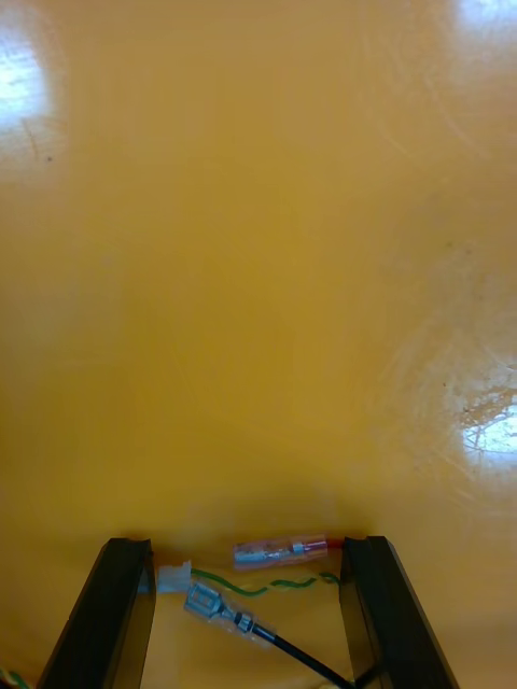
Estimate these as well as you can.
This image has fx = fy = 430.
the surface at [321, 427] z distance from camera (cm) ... 9.0
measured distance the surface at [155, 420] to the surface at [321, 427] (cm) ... 3.5
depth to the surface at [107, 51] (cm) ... 6.3
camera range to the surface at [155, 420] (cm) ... 8.8
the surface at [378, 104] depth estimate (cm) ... 6.7
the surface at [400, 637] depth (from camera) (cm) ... 7.4
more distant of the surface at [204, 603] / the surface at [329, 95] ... surface at [204, 603]
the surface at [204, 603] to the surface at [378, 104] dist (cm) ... 11.7
